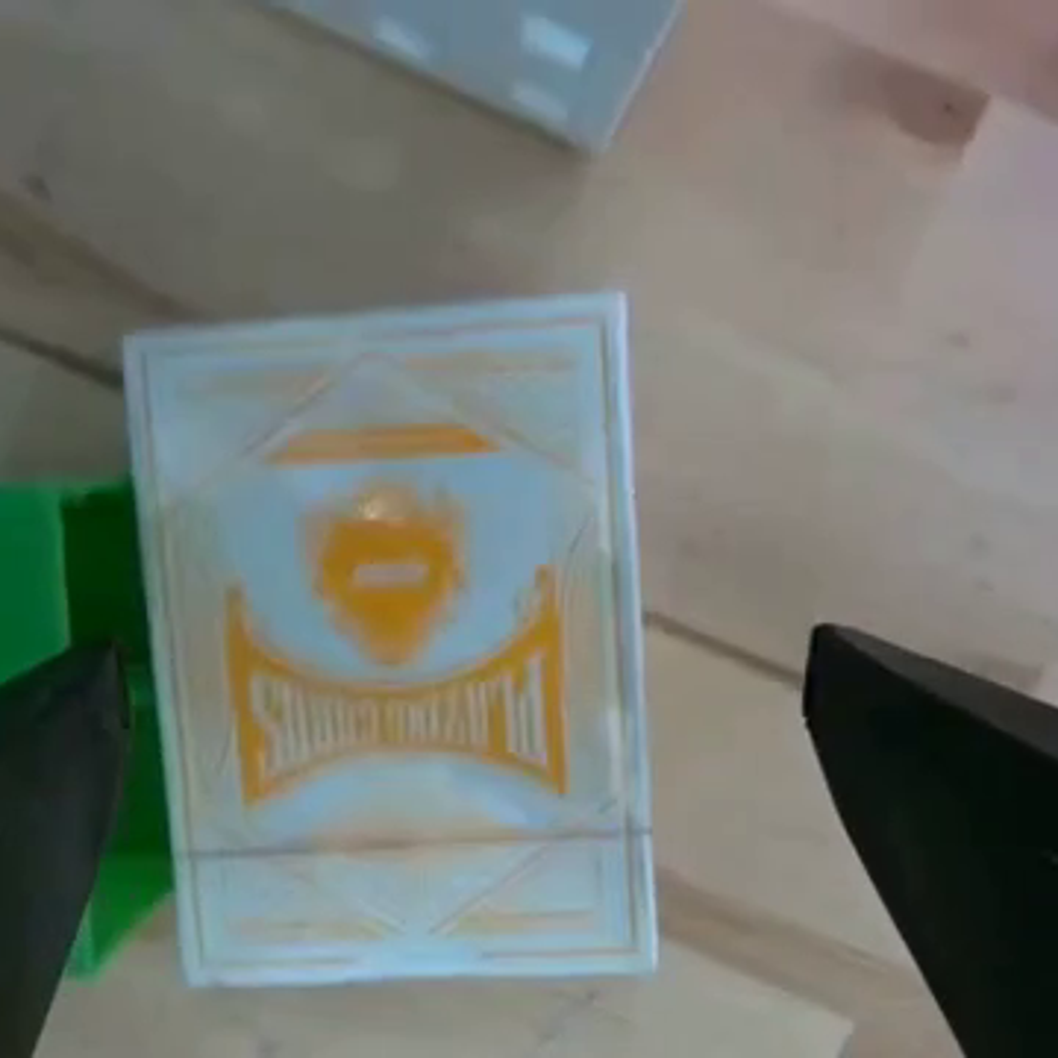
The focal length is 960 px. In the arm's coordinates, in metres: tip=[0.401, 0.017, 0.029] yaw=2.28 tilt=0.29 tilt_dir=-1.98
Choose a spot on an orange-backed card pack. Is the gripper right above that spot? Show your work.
Orange-backed card pack: at (383, 454)
Where the gripper would land: (501, 652)
Offset right in the picture ≈ -0.015 m
Offset up in the picture ≈ 0.026 m
Picture right, in the arm's axes = (cos(yaw), sin(yaw)) = (cos(2.28), sin(2.28)) = (-0.651, 0.759)
Picture up, in the arm's axes = (-sin(yaw), cos(yaw)) = (-0.759, -0.651)
Move = offset right * picture right + offset up * picture up = -0.015 * (-0.651, 0.759) + 0.026 * (-0.759, -0.651) = (-0.010, -0.028) m
Target = tip + move = (0.401, 0.017) + (-0.010, -0.028) = (0.391, -0.011) m
Length of the move = sqrt((-0.010)^2 + (-0.028)^2) = 0.030 m
Lined up (within 0.02 m)? 0.030 >= 0.02, so no
